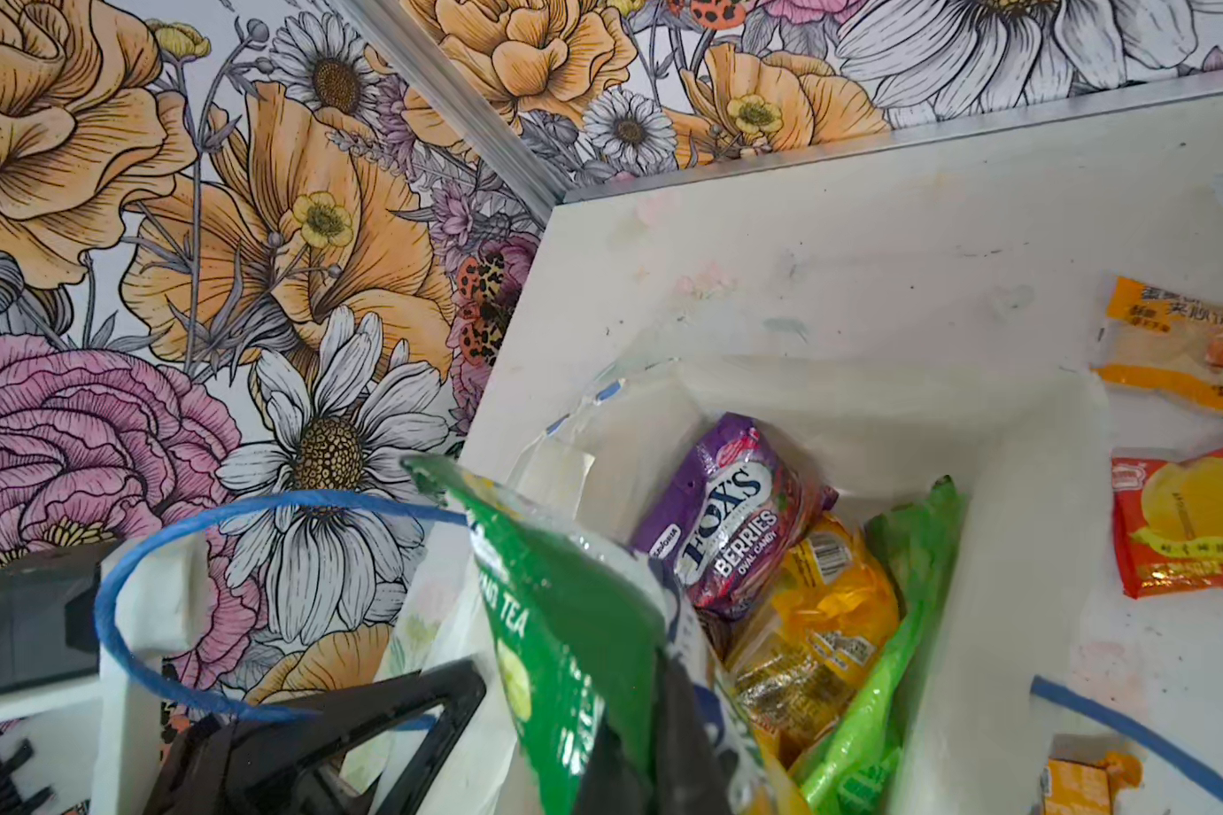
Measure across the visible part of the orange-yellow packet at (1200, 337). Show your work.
True span ~ 6.6 cm
Edges: (1186, 399), (1209, 304)
Span in pixels = sqrt((1209 - 1186)**2 + (399 - 304)**2) = 98 px
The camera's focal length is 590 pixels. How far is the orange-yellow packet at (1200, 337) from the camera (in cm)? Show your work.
Depth = focal length * true span / span in pixels = 590 * 6.6 / 98 = 39.7 cm
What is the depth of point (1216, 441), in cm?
38.1
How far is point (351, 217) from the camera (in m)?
0.680
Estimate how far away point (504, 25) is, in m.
0.673
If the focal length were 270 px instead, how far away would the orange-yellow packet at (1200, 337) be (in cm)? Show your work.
Depth = focal length * true span / span in pixels = 270 * 6.6 / 98 = 18.2 cm
